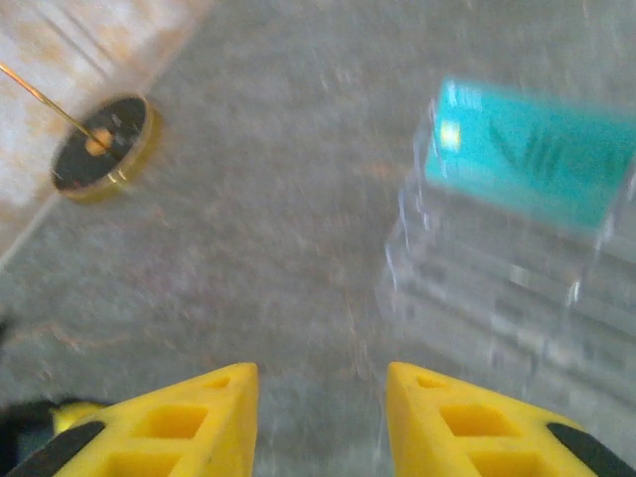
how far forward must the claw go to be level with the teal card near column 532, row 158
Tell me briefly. Roughly 11.6 cm.
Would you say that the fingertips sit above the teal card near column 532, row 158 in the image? No.
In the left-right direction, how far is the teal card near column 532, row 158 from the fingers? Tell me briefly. 10.1 cm to the right or so.
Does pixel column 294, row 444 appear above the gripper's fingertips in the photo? No.
